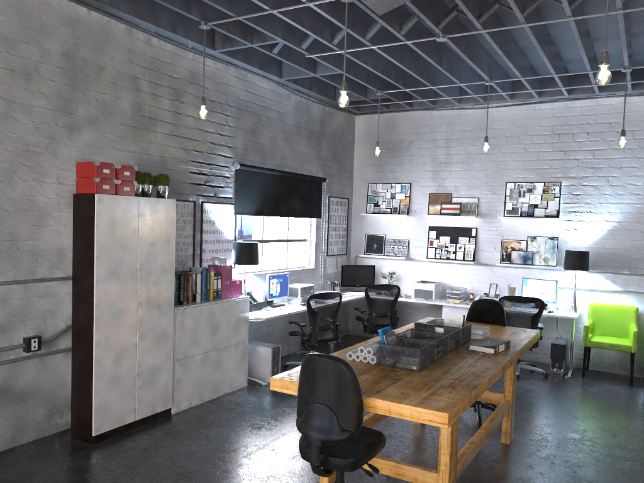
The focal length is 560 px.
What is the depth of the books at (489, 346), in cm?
438.9
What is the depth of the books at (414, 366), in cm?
379.9
